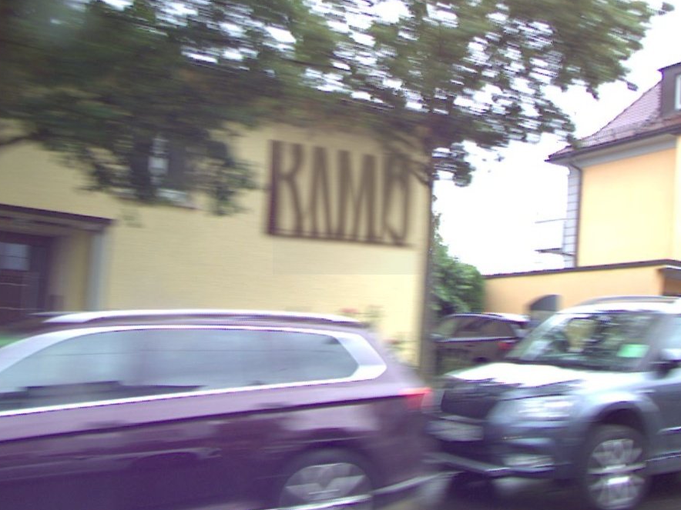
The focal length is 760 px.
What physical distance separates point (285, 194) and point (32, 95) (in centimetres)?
539

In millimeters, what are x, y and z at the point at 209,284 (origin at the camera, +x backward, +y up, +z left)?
(-11907, -450, 2090)

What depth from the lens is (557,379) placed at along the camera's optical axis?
5.80 m

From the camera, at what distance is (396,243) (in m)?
13.8

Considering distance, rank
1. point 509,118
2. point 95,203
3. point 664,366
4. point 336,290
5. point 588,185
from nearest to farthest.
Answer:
1. point 664,366
2. point 509,118
3. point 95,203
4. point 336,290
5. point 588,185

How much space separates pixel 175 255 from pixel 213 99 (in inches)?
159

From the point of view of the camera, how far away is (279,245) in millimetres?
12560

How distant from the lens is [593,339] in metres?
8.00

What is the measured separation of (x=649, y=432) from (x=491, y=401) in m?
1.26

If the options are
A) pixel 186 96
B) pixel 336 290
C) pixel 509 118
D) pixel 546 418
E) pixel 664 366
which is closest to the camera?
pixel 546 418

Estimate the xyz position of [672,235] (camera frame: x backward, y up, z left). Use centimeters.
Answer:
(-2311, 55, -973)

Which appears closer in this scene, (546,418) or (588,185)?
(546,418)

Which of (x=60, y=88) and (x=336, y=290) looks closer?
(x=60, y=88)

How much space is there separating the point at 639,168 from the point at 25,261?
21.0 metres

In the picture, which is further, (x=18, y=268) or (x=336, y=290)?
(x=336, y=290)

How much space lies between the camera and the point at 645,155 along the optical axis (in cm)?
2560

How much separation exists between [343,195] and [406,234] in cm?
133

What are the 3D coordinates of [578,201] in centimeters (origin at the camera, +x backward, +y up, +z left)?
(-2785, 181, -841)

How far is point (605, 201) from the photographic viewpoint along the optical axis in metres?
26.8

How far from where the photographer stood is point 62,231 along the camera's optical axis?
1046 cm

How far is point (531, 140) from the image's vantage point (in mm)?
11027

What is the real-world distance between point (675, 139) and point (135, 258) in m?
18.1

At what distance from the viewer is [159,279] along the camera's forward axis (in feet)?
37.7
